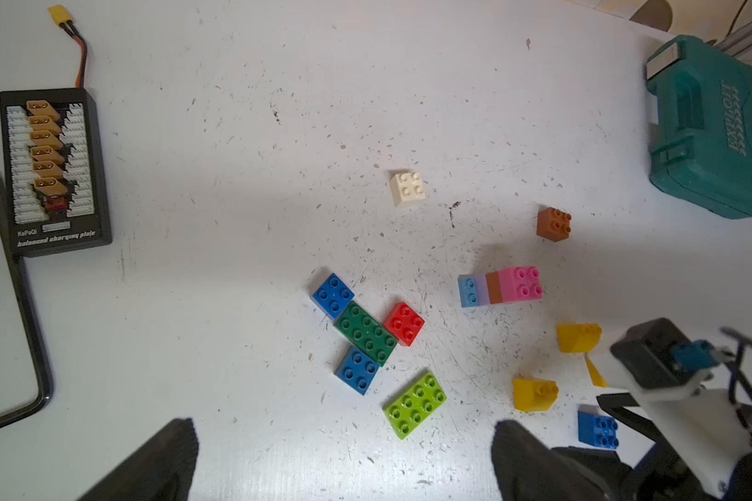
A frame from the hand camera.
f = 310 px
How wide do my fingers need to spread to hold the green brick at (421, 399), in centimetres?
3.3 cm
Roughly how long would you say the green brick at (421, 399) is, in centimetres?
6.2 cm
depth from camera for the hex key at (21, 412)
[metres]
0.245 m
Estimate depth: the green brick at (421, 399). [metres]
0.314 m
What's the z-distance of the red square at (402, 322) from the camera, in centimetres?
31.8 cm
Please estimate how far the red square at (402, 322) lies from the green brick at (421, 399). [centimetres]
7.5 cm
